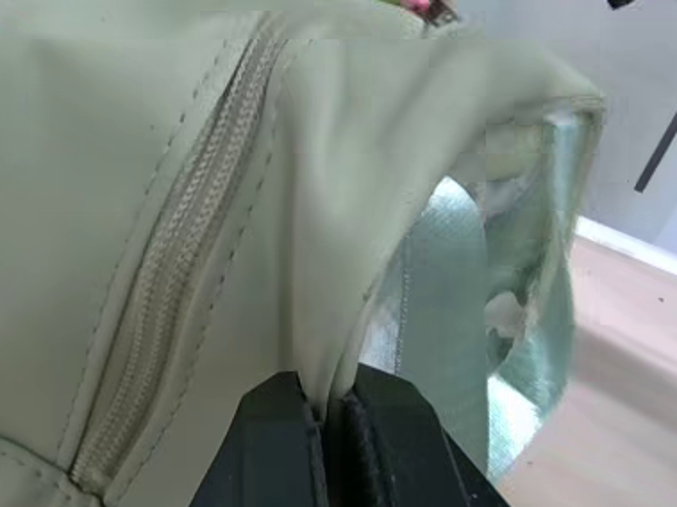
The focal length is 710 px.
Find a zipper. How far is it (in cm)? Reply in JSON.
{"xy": [195, 209], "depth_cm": 11.2}
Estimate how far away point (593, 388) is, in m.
0.405
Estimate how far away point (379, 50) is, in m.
0.114
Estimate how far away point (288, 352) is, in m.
0.103
